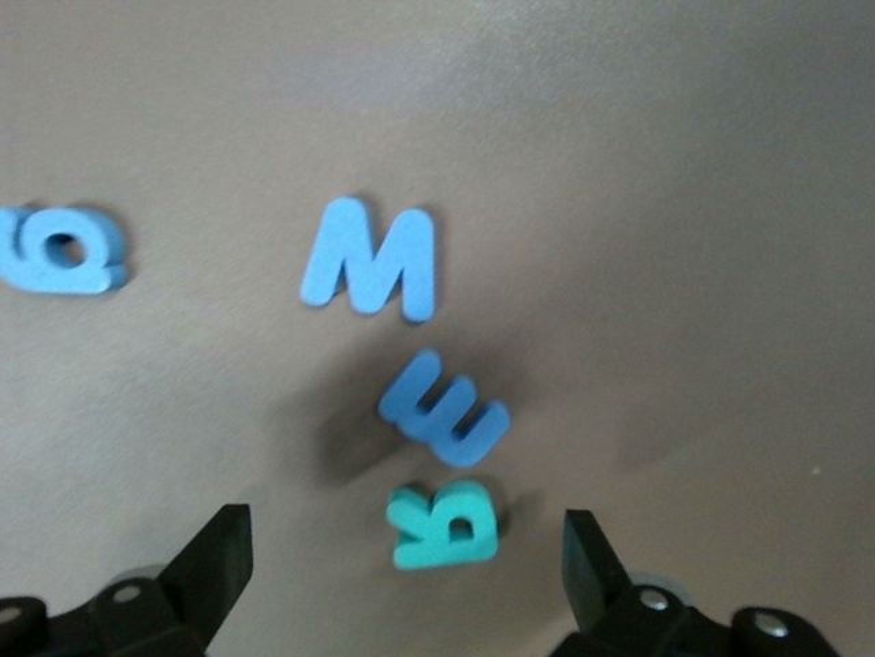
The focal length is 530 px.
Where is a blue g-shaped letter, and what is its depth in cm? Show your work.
Position in the image: (58, 251)
Edge pixels: (63, 207), (63, 293)
Size in the image = 293 - 207 = 86 px
Physical size ≈ 2.4 cm
Depth = focal length * physical size / size in the image = 530 * 2.4 / 86 = 14.8 cm
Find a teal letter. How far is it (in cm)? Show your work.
Position in the image: (442, 526)
Edge pixels: (400, 529), (495, 518)
Size in the image = sqrt((495 - 400)^2 + (529 - 518)^2) = 96 px
Physical size ≈ 3.0 cm
Depth = focal length * physical size / size in the image = 530 * 3.0 / 96 = 16.6 cm
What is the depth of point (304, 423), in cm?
16.6
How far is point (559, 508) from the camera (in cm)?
17.6
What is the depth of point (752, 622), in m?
0.096
